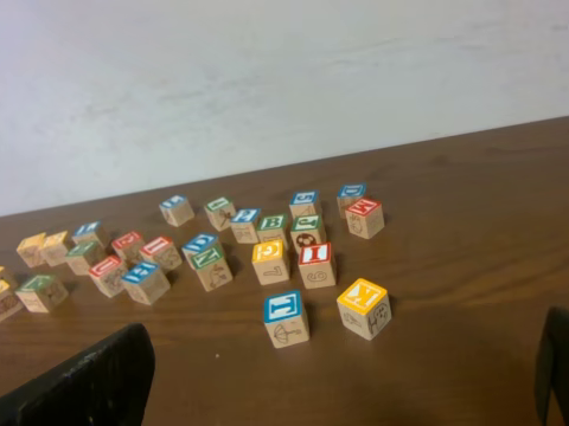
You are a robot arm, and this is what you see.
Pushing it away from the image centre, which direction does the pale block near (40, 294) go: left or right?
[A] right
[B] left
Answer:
B
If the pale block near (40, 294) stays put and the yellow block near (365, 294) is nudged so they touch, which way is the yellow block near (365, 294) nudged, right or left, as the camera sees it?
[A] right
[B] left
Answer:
B
